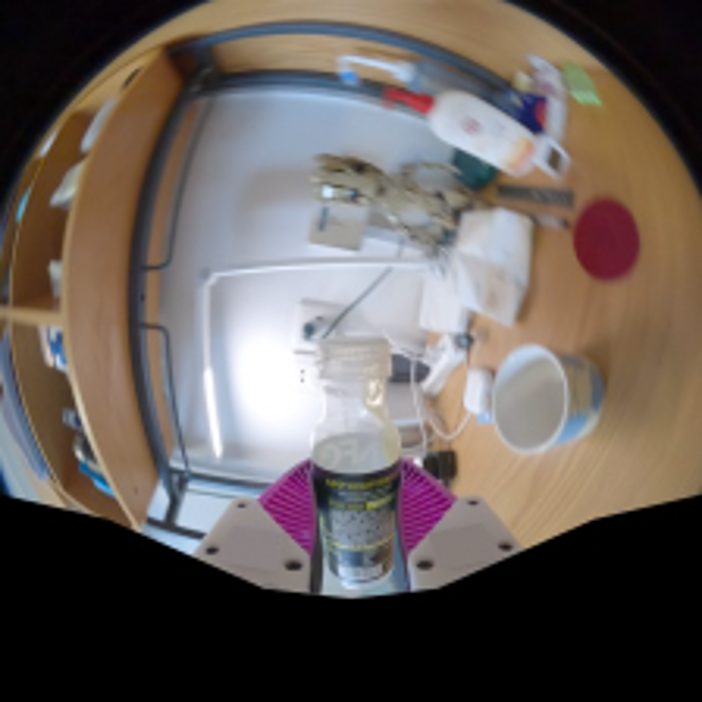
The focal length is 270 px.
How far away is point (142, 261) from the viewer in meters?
0.285

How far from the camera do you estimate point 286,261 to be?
368mm

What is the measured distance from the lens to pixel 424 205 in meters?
0.322

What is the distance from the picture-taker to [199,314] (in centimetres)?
35.9

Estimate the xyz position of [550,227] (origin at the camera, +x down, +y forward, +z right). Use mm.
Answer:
(-137, 221, 221)

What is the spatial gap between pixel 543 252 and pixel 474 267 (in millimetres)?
89

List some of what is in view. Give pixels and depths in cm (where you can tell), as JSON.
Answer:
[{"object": "desk lamp", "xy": [267, 267], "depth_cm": 36.5}, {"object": "light wooden counter", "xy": [647, 374]}, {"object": "round magenta mat", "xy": [606, 233]}]

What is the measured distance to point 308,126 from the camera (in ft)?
1.196

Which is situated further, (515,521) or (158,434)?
(158,434)

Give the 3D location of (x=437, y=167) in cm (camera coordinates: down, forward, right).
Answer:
(-24.5, 29.6, 11.4)

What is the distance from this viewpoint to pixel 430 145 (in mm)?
402

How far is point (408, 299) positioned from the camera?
49.8cm

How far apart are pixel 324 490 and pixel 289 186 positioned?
46.0 cm

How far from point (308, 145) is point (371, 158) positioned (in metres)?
0.115

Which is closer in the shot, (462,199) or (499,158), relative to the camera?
(499,158)

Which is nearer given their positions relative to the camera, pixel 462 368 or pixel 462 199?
pixel 462 199

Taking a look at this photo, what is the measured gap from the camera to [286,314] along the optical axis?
1.550 ft

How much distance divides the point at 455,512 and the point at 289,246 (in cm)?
44.8
